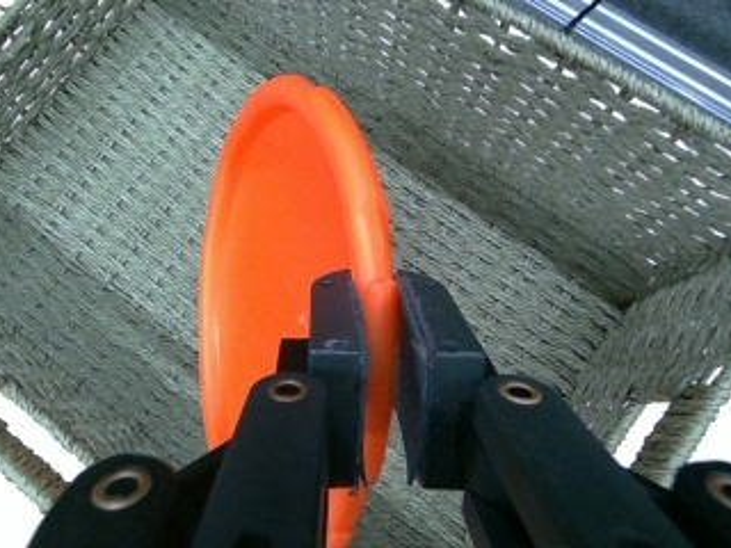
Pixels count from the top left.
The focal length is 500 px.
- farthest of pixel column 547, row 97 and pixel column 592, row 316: pixel column 592, row 316
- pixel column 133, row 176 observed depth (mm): 311
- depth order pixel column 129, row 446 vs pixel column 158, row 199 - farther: pixel column 158, row 199
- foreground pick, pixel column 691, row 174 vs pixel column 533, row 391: pixel column 533, row 391
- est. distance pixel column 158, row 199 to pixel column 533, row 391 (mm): 292
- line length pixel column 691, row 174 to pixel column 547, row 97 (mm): 69
